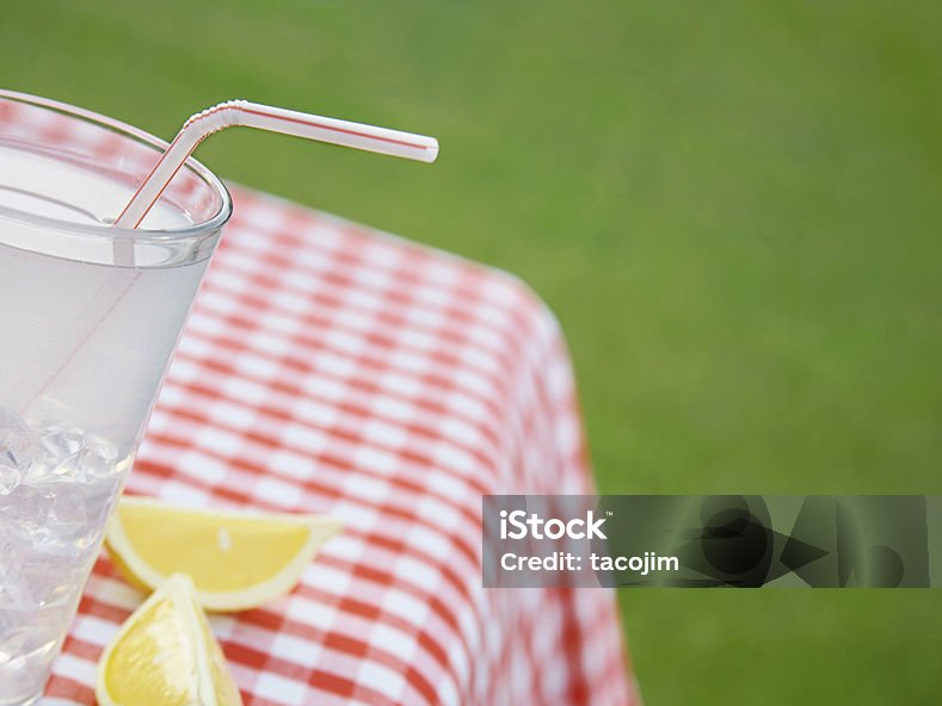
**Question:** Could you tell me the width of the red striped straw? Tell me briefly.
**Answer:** The red striped straw: about 6 mm.

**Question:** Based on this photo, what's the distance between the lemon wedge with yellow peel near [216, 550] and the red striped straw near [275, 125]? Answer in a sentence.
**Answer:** I'd say 156 mm.

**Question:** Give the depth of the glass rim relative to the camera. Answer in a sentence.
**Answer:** That's 379 mm.

